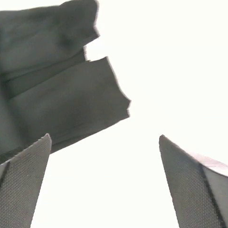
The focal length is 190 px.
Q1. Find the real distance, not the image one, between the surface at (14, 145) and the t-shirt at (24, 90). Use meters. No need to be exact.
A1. 0.08 m

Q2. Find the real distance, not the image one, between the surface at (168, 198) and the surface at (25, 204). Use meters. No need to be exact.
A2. 0.34 m

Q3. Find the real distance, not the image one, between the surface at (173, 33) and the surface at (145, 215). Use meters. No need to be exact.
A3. 0.37 m

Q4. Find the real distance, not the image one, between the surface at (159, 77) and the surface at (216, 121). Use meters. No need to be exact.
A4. 0.19 m

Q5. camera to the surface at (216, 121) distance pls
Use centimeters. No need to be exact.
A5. 44 cm

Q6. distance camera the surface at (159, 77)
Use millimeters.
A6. 371 mm

